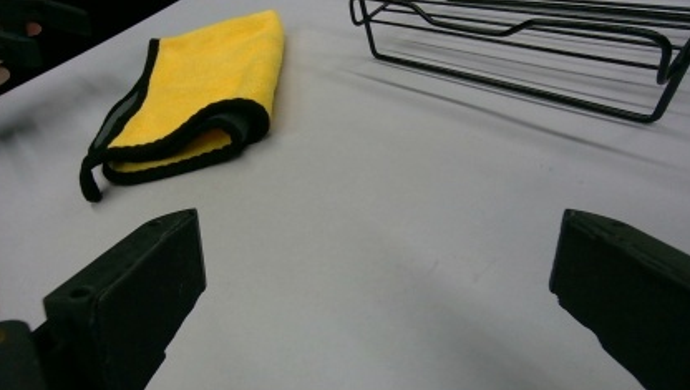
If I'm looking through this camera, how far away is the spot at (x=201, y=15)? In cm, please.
The spot at (x=201, y=15) sits about 50.9 centimetres away.
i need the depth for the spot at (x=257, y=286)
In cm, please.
I'd estimate 18.5 centimetres.
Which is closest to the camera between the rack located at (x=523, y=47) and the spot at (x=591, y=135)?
the spot at (x=591, y=135)
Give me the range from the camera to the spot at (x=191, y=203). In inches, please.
Its depth is about 9.5 inches.
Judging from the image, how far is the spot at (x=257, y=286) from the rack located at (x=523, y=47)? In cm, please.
Somewhere around 24.4 centimetres.
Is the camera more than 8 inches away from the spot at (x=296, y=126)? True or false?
true
